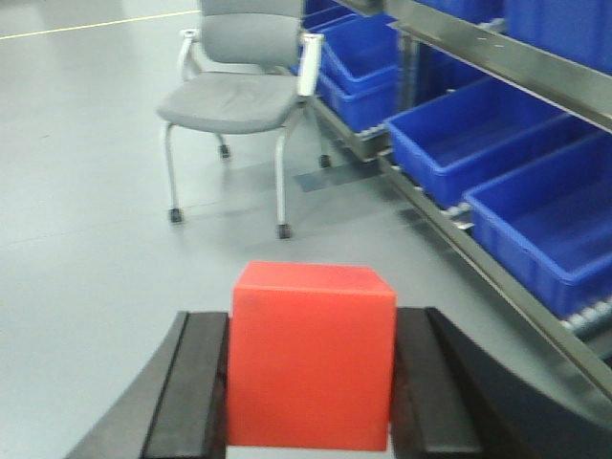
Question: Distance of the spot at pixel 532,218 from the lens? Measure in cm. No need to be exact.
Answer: Around 129 centimeters

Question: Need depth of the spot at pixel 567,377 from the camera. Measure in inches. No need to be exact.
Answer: Around 47 inches

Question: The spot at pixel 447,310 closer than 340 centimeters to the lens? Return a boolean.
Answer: True

